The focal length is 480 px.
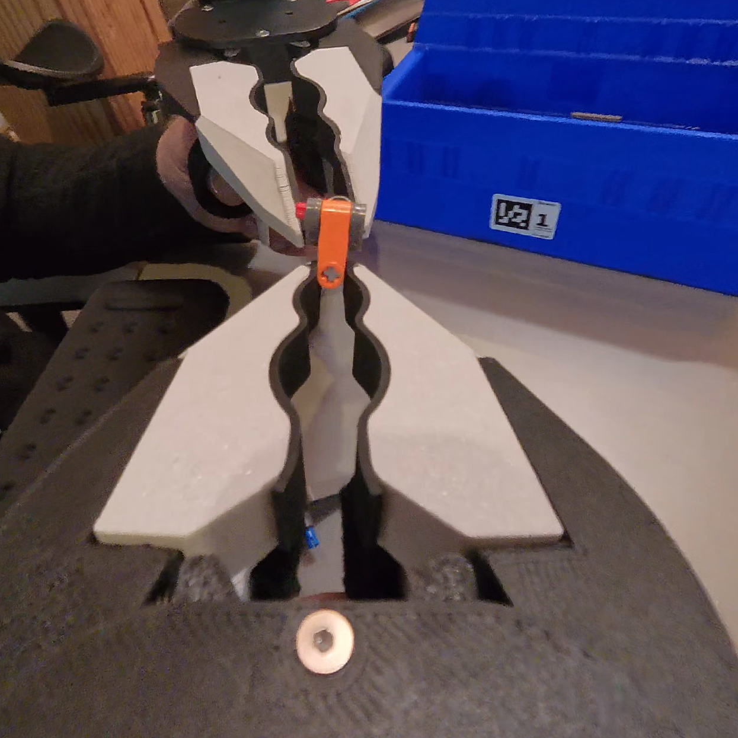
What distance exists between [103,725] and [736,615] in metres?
0.242

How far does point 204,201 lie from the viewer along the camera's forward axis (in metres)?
0.234

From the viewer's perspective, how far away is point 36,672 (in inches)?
1.91

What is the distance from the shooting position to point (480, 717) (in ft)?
0.163

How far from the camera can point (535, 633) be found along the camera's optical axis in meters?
0.056

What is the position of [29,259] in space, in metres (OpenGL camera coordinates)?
(-0.269, 0.088, -0.348)

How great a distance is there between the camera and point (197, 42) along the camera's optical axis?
17.7 cm

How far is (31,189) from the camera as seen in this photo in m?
0.320

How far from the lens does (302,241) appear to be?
136 mm

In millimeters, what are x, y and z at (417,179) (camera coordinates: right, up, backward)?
(32, 130, -312)

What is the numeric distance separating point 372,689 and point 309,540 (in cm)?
18.4

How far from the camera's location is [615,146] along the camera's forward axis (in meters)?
0.242

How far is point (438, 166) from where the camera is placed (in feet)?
0.971

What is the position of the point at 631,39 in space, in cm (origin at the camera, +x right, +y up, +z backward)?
(20.3, 26.0, -36.2)

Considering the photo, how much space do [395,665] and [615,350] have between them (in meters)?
0.272
